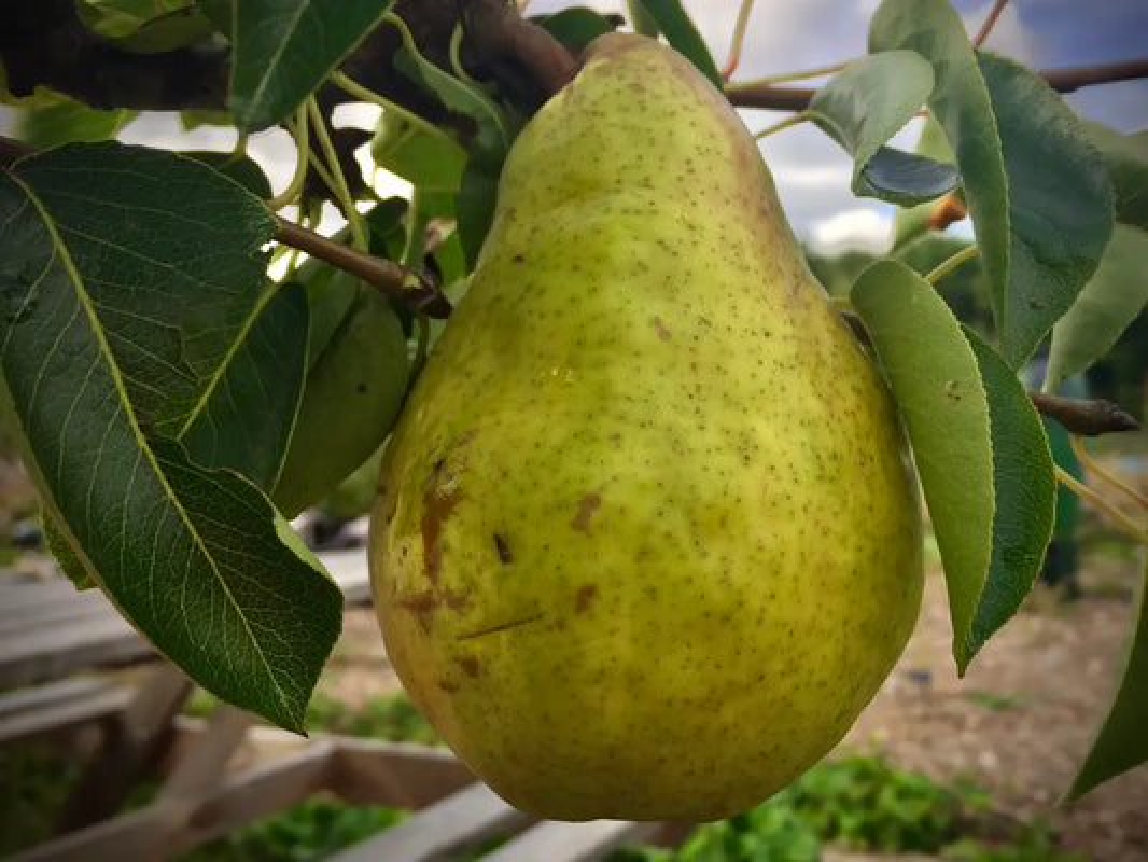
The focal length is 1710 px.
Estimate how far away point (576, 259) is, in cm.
25.5
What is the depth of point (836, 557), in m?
0.237
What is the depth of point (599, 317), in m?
0.243
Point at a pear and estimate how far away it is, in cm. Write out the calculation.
Position in the image: (642, 475)
Endpoints: (642, 42), (649, 817)
Apparent size = √((649 − 642)² + (817 − 42)²) = 775 px
Physical size ≈ 10.8 cm
Depth = focal length × physical size / apparent size = 1710 × 10.8 / 775 = 23.8 cm
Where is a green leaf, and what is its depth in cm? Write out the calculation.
Position in the image: (938, 421)
Endpoints: (894, 261), (959, 662)
Apparent size = √((959 − 894)² + (662 − 261)²) = 406 px
Physical size ≈ 5.7 cm
Depth = focal length × physical size / apparent size = 1710 × 5.7 / 406 = 24.0 cm
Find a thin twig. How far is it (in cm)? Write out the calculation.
Position in the image: (369, 270)
Endpoints: (276, 220), (449, 309)
Apparent size = √((449 − 276)² + (309 − 220)²) = 195 px
Physical size ≈ 2.9 cm
Depth = focal length × physical size / apparent size = 1710 × 2.9 / 195 = 25.4 cm
